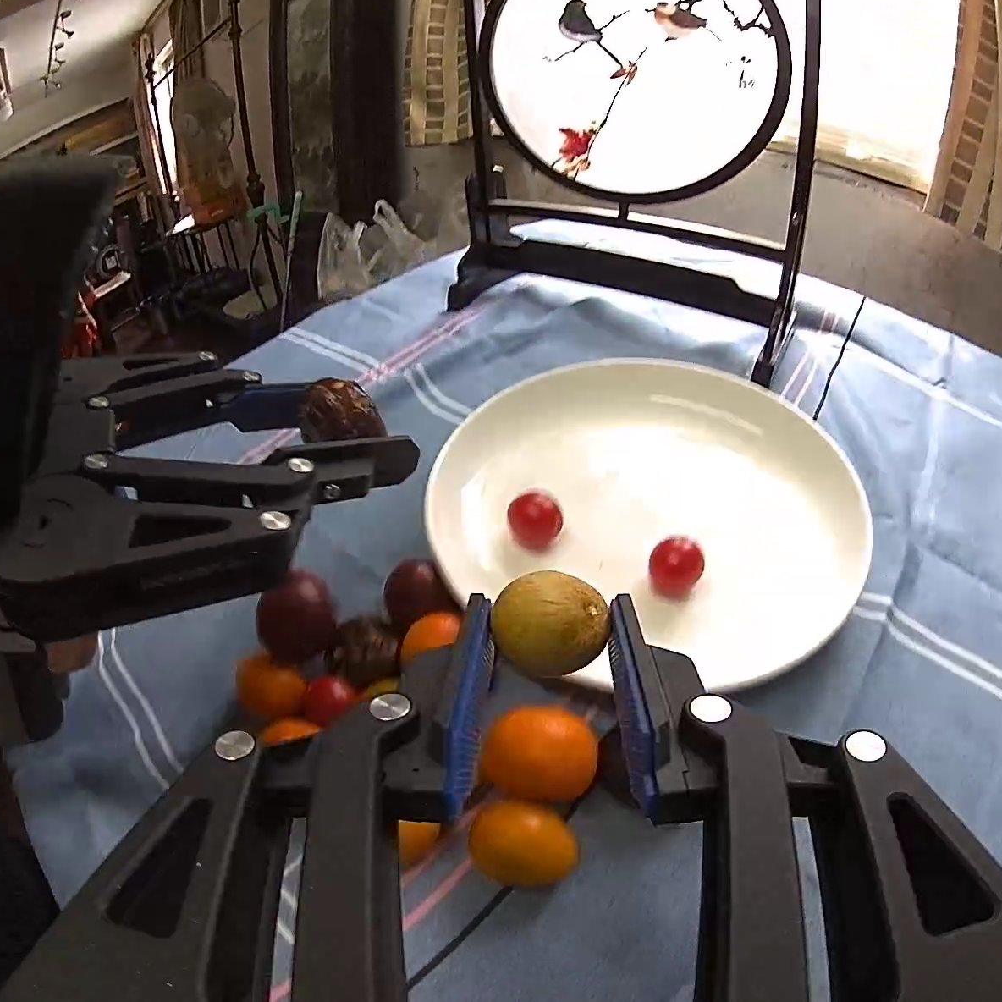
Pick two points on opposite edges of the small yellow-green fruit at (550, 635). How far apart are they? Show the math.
True span: about 2.5 cm
Edges: (550, 571), (550, 679)
Apparent span = 679 - 571 = 108 px
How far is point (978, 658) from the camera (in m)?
0.213
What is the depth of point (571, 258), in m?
0.520
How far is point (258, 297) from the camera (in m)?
2.164
